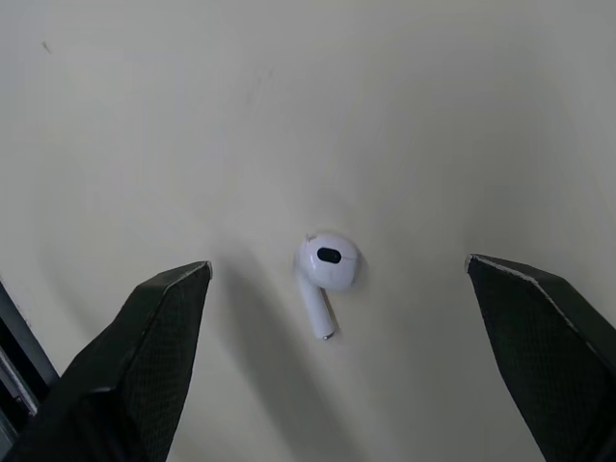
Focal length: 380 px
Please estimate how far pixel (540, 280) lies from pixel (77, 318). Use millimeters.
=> 132 millimeters.
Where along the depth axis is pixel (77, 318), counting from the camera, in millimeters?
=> 122 millimeters.
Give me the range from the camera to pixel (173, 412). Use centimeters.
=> 7.3 centimeters.
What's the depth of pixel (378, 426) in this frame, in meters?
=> 0.114 meters.
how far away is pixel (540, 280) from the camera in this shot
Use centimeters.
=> 7.4 centimeters.
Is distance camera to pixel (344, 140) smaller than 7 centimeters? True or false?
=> False.
